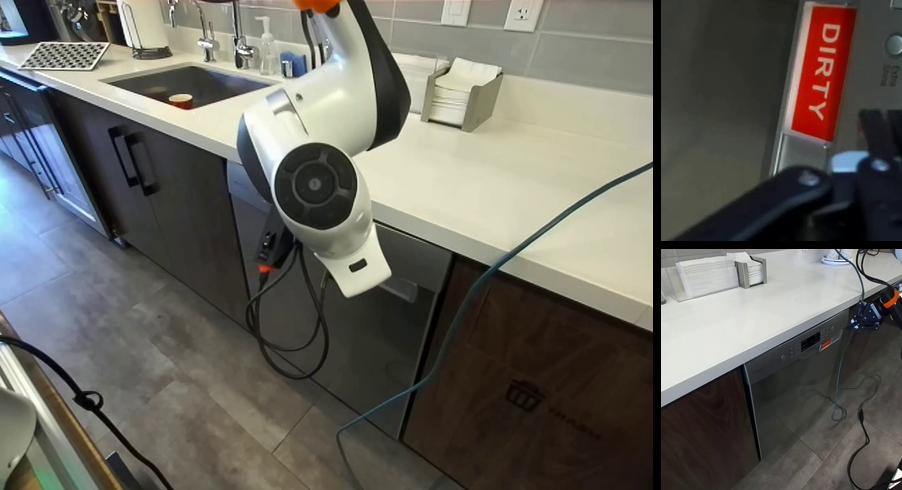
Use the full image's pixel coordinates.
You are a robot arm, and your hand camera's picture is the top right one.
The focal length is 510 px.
depth reading for the spot at pixel (856, 185): 12.4 centimetres
farther from viewpoint the spot at pixel (855, 28) vs the spot at pixel (786, 119): the spot at pixel (786, 119)
the red DIRTY sign at (824, 71) depth estimate: 28.9 centimetres
sensor-to-spot at pixel (700, 131) distance: 40.3 centimetres
estimated depth of the spot at pixel (877, 203): 10.5 centimetres
